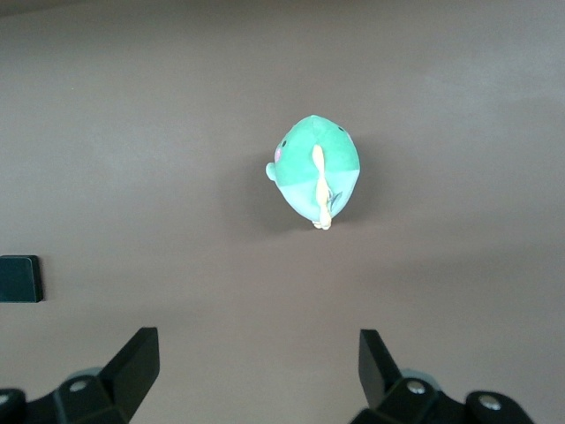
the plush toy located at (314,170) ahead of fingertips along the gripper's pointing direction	9 inches
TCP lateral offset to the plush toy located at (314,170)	2 inches to the right
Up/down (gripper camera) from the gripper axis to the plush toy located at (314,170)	up
